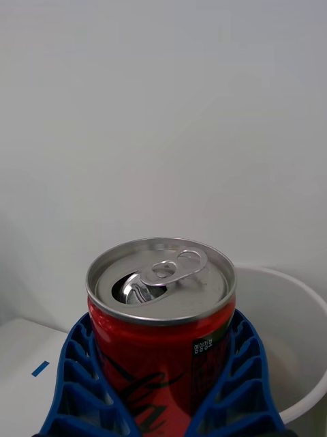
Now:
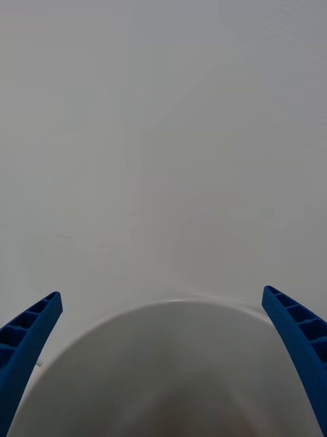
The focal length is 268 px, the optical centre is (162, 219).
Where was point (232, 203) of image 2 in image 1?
[247, 195]
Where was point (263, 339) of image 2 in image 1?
[278, 290]
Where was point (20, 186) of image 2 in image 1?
[68, 196]
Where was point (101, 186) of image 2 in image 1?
[142, 191]
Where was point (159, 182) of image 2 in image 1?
[189, 184]
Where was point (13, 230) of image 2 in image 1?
[63, 233]
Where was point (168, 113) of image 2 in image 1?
[193, 134]
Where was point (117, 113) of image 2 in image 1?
[152, 135]
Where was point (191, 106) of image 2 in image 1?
[210, 128]
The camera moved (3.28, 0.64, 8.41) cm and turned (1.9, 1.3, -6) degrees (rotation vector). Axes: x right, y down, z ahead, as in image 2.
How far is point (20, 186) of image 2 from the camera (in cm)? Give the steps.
Same point in image 1: (68, 196)
Lens distortion: small
Corrected for the turn = (68, 196) rotated by (-1.9, -1.3, 6) degrees = (64, 195)
Disparity in x = 64 - 20 = 44 px
Pixels from centre = 64 - 162 = -98 px
Depth = (focal length · move right - pixels from centre · move ahead) / disparity = (268 · 3.28 - (-98) · 8.41) / 44 = (879.04 - (-824.18)) / 44 = 1703.22 / 44 = 38.7 cm
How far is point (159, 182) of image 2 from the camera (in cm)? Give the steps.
Same point in image 1: (189, 184)
Lens distortion: small
Corrected for the turn = (189, 184) rotated by (-1.9, -1.3, 6) degrees = (186, 196)
Disparity in x = 186 - 159 = 27 px
Pixels from centre = 186 - 162 = 24 px
Depth = (focal length · move right - pixels from centre · move ahead) / disparity = (268 · 3.28 - 24 · 8.41) / 27 = (879.04 - 201.84) / 27 = 677.2 / 27 = 25.1 cm
